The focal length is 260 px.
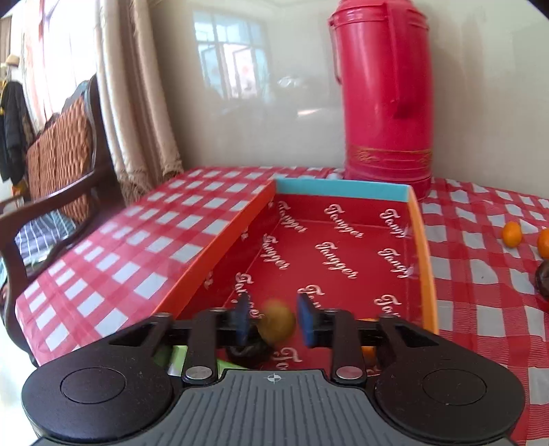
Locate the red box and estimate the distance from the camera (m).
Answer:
[342, 247], 0.271 m

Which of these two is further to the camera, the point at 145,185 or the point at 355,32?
the point at 145,185

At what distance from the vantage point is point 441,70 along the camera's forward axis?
1.026ft

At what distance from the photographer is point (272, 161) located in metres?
0.576

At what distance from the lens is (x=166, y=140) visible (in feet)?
1.983

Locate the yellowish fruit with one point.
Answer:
(277, 324)

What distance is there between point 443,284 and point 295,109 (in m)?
0.437

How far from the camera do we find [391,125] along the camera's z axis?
291 mm

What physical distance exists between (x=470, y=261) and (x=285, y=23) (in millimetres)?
524

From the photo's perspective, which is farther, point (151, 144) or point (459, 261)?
point (151, 144)

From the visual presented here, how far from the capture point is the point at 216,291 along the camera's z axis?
0.213 meters

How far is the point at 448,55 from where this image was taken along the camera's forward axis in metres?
0.288

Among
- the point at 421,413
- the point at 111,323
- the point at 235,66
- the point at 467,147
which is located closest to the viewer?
the point at 421,413

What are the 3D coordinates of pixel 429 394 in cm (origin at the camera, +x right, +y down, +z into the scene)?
(3.8, 3.9, 4.6)

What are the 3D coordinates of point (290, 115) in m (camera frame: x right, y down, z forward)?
(0.035, -0.258, 0.499)

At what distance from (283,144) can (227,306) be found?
0.423 metres

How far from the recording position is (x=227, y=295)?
0.750 feet

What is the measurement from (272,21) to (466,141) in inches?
17.86

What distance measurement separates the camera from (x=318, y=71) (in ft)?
1.387
